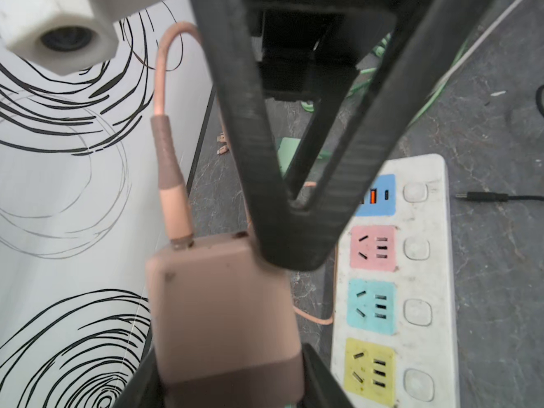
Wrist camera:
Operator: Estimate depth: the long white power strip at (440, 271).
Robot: About 0.212 m.
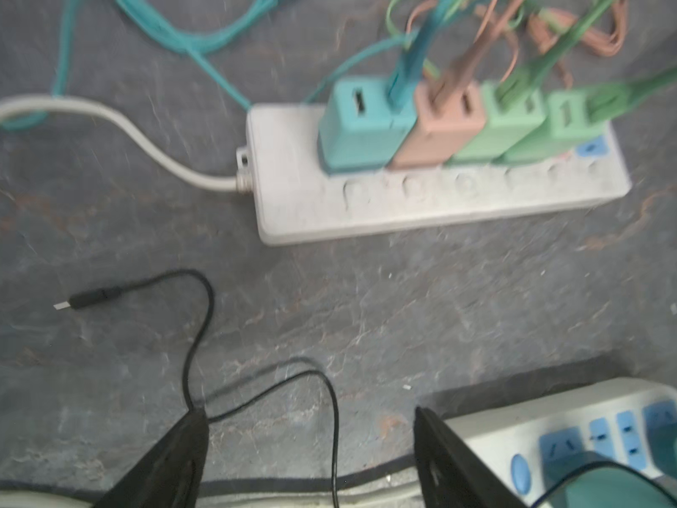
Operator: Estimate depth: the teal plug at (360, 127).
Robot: About 0.135 m.
